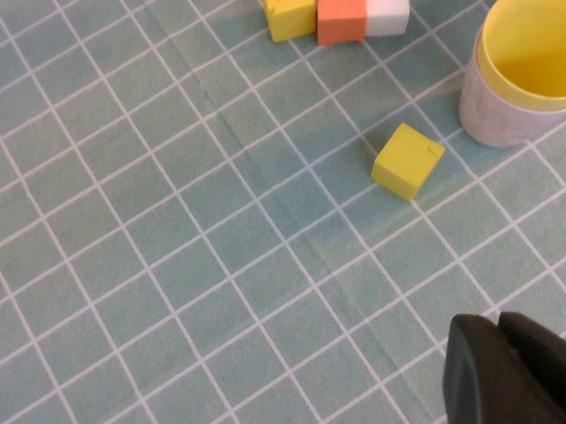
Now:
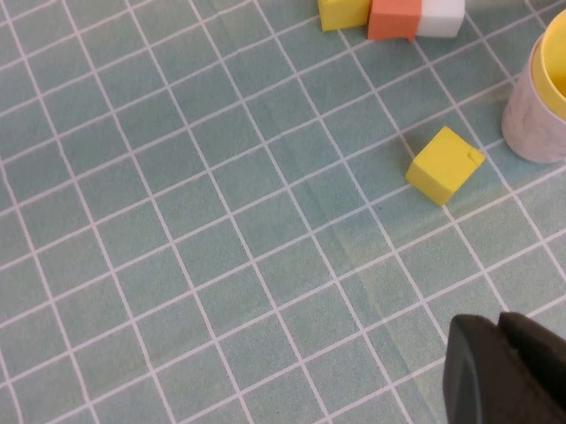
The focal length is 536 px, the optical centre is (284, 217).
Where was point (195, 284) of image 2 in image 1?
[176, 307]
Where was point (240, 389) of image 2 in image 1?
[232, 406]
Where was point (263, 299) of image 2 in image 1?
[244, 313]
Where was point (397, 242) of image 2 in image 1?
[370, 241]
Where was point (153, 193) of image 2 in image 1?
[123, 221]
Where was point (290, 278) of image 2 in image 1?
[269, 290]
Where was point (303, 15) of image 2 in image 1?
[253, 29]
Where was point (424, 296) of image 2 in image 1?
[403, 291]
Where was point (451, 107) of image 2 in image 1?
[408, 102]
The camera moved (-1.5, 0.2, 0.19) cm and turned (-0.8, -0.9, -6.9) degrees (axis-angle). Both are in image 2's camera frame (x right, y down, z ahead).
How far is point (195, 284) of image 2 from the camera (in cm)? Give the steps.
In image 1: (176, 307)
Lens distortion: small
Without the rotation = (176, 307) rotated by (0.8, 0.9, 6.9) degrees = (175, 286)
Parallax in x = 175 - 195 = -20 px
Pixels from centre = 175 - 284 = -109 px
Depth = (focal length * move right - pixels from centre * move ahead) / parallax = (536 * (-1.5) - (-109) * 0.19) / (-20) = (-804 - (-20.71)) / (-20) = -783.29 / (-20) = 39.2 cm
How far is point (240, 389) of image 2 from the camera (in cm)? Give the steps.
In image 1: (232, 406)
Lens distortion: small
Without the rotation = (232, 406) rotated by (0.8, 0.9, 6.9) degrees = (219, 390)
Parallax in x = 219 - 240 = -21 px
Pixels from centre = 219 - 284 = -65 px
Depth = (focal length * move right - pixels from centre * move ahead) / parallax = (536 * (-1.5) - (-65) * 0.19) / (-21) = (-804 - (-12.35)) / (-21) = -791.65 / (-21) = 37.7 cm
